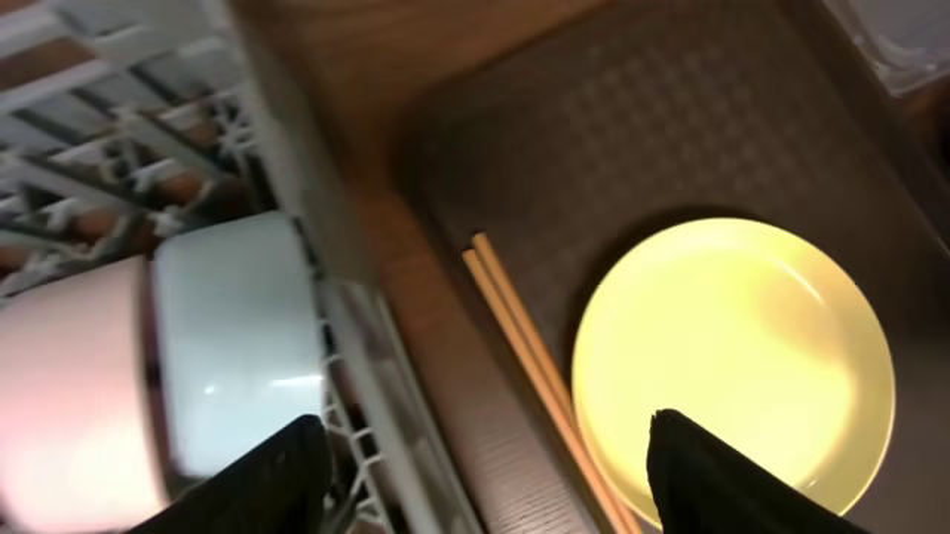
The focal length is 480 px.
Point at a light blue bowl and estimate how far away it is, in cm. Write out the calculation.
Position in the image: (238, 343)
Endpoints: (160, 358), (321, 331)
Apparent size = √((321 − 160)² + (358 − 331)²) = 163 px
Actual size ≈ 5.5 cm
Depth = focal length × actual size ÷ apparent size = 480 × 5.5 ÷ 163 = 16.2 cm
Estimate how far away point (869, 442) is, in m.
0.27
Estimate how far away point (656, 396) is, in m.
0.29
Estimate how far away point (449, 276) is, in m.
0.30
